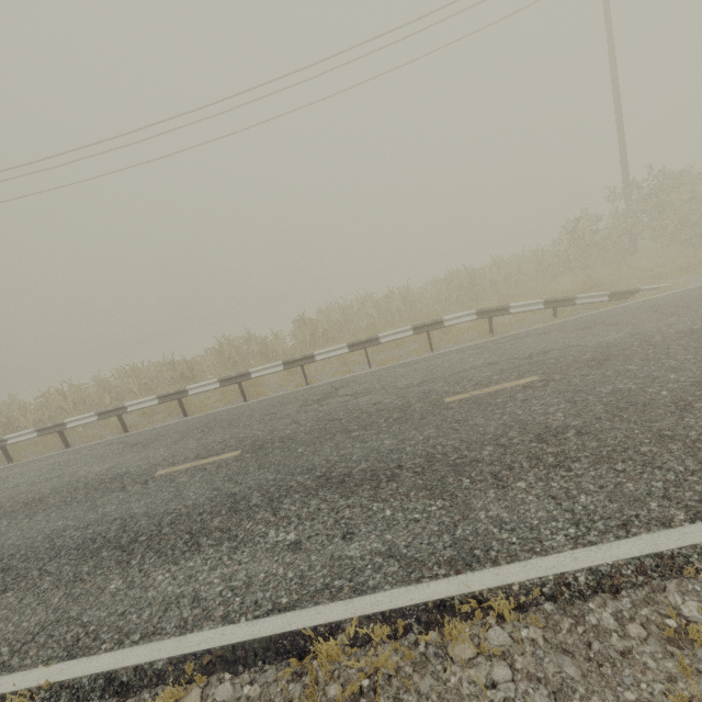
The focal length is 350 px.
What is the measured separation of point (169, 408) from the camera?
41.7 feet

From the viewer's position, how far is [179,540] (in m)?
4.79

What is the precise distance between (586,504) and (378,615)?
2356mm

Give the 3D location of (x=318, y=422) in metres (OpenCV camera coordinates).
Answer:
(-0.67, 1.48, 7.24)

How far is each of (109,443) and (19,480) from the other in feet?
6.52

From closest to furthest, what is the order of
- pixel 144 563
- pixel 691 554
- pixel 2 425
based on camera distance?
1. pixel 691 554
2. pixel 144 563
3. pixel 2 425

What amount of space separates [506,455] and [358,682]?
300 centimetres

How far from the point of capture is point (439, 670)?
8.83 feet

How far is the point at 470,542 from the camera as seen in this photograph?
11.6 ft

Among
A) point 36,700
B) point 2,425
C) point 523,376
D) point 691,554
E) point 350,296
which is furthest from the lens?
point 350,296

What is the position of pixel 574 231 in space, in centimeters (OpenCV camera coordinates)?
(1000, -533, 1573)

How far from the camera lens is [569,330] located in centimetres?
866

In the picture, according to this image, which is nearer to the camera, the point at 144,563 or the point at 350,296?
the point at 144,563

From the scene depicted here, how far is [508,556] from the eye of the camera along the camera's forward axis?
3.30 meters

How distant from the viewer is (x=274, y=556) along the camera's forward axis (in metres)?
4.05

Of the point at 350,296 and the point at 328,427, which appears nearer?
the point at 328,427

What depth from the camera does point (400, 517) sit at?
411cm

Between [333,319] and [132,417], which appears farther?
[333,319]

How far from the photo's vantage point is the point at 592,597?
2889 mm

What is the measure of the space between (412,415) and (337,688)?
13.8 feet

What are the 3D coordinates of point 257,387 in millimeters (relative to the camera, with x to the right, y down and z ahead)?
(-3321, 1301, 12430)
